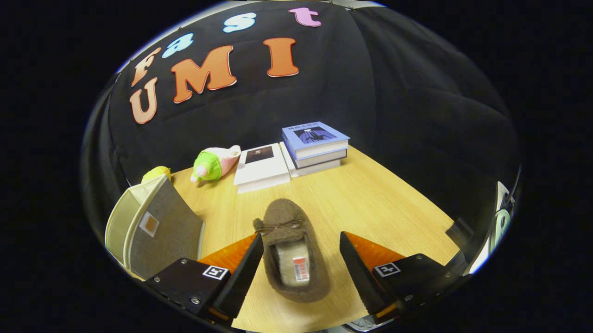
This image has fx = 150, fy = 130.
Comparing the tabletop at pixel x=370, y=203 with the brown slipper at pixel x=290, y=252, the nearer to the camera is the brown slipper.
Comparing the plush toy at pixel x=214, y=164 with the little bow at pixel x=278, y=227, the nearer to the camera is the little bow.
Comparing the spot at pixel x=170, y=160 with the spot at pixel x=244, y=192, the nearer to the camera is the spot at pixel x=244, y=192.
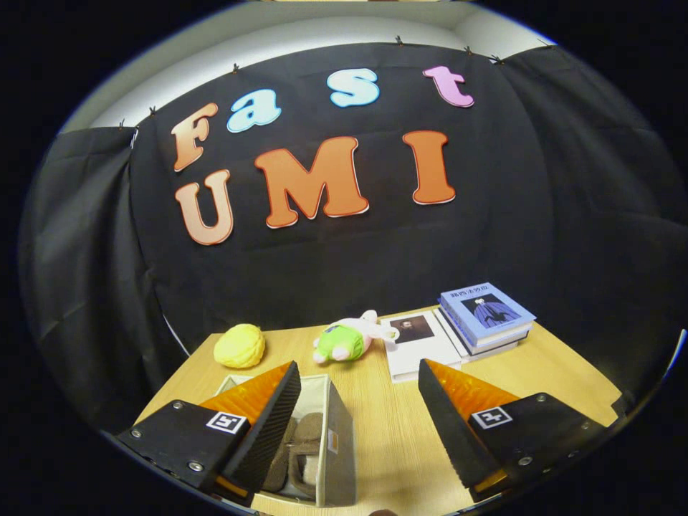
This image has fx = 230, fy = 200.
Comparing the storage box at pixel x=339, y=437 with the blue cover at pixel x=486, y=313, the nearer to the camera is the storage box.
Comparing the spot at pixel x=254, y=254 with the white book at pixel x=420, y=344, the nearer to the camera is the white book at pixel x=420, y=344.
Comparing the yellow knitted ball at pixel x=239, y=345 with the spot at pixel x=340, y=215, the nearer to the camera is the yellow knitted ball at pixel x=239, y=345.
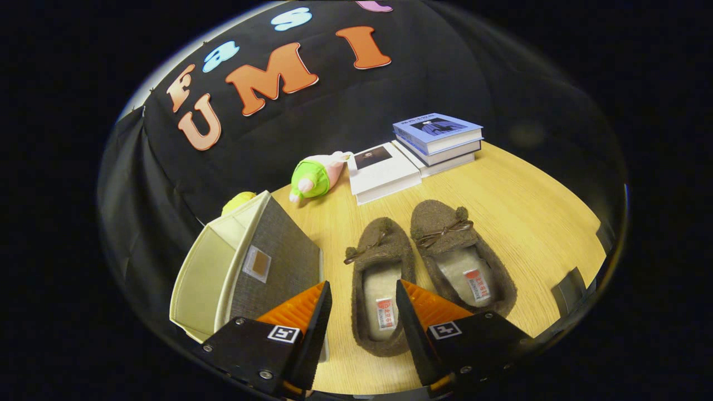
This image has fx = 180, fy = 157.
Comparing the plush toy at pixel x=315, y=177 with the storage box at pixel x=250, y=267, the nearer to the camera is the storage box.
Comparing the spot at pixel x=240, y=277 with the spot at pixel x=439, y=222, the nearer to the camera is the spot at pixel x=240, y=277.
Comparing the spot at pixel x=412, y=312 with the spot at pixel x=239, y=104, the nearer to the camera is the spot at pixel x=412, y=312.
